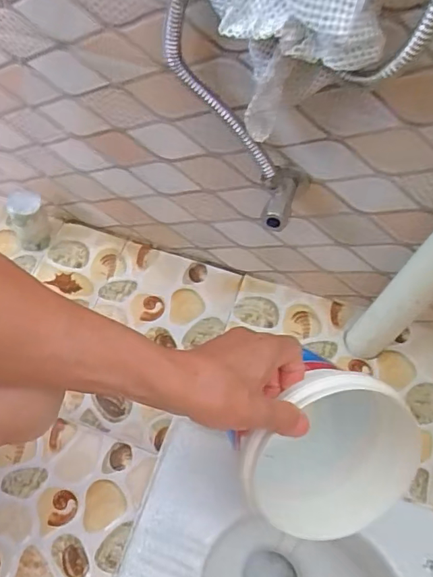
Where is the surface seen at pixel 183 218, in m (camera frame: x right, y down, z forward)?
(-0.056, -0.092, 0.702)

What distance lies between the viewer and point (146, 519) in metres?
0.558

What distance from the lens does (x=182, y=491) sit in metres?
0.580

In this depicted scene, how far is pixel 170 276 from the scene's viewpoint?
2.437 feet

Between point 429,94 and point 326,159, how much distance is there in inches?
4.31

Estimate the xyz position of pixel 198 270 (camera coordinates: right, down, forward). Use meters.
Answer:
(-0.038, -0.021, 0.753)

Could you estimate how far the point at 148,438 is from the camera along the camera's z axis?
60.8cm

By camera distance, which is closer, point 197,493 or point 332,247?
point 197,493

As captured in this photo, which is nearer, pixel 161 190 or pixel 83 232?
pixel 161 190

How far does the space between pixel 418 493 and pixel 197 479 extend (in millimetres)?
269

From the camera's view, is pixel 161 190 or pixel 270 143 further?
pixel 161 190

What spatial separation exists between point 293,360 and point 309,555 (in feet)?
1.482

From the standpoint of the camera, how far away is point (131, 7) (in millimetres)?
482

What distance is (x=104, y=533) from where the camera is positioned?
0.540 m

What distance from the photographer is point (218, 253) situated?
0.741 m

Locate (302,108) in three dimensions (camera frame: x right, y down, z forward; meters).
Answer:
(0.073, -0.167, 0.518)

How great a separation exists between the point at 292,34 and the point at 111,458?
0.483 metres

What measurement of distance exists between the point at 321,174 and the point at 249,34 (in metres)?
0.206

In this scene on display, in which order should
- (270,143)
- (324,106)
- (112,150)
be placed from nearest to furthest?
(324,106) < (270,143) < (112,150)

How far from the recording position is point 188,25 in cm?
47.8

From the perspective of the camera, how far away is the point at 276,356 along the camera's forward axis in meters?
0.379

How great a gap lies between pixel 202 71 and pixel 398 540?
22.24 inches

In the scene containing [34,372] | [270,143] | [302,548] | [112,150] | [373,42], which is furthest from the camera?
[302,548]
